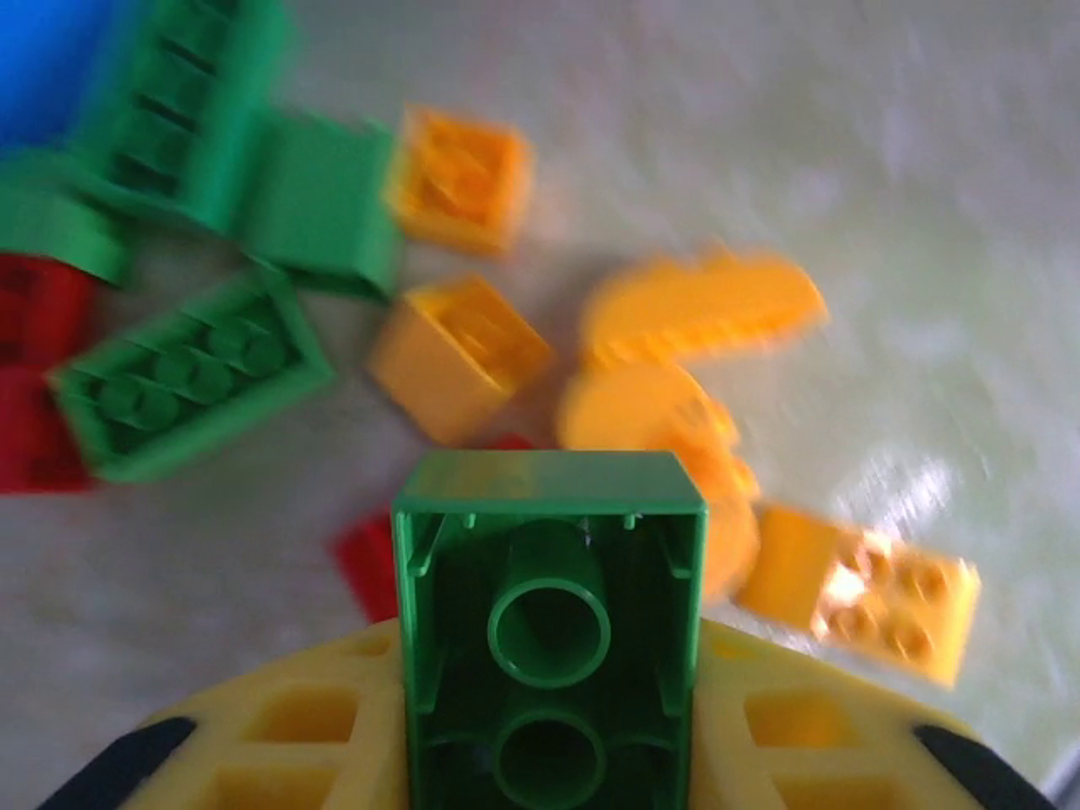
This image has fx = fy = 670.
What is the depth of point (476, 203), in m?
0.185
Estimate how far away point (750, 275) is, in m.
0.171
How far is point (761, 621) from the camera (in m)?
0.189
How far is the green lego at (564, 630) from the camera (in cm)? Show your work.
Actual span ≈ 3.0 cm
Edges: (402, 630), (697, 630)
Apparent span = 697 - 402 = 295 px
Depth = focal length * actual span / apparent span = 670 * 3.0 / 295 = 6.8 cm
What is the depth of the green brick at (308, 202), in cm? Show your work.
Actual span ≈ 3.7 cm
Edges: (251, 195), (388, 213)
Apparent span = sqrt((388 - 251)^2 + (213 - 195)^2) = 138 px
Depth = focal length * actual span / apparent span = 670 * 3.7 / 138 = 18.0 cm
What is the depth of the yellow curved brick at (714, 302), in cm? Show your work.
Actual span ≈ 6.0 cm
Edges: (584, 324), (813, 286)
Apparent span = sqrt((813 - 584)^2 + (324 - 286)^2) = 232 px
Depth = focal length * actual span / apparent span = 670 * 6.0 / 232 = 17.3 cm
